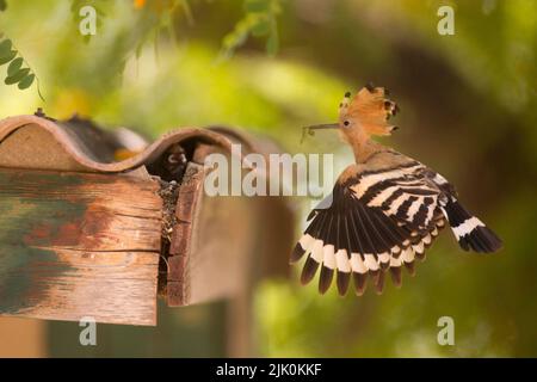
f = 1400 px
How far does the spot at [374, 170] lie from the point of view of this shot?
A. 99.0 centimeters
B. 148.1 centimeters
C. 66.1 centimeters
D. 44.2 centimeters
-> B
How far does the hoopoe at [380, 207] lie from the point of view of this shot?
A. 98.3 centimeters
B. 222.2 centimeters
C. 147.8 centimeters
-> C
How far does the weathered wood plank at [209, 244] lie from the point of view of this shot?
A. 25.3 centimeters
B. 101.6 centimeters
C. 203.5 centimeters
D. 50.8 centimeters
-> C
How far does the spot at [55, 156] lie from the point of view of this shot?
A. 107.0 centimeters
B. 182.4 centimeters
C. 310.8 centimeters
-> B
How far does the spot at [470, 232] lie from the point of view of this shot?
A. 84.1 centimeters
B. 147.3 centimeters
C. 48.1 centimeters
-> B
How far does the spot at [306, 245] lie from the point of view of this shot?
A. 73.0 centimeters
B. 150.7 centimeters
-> B
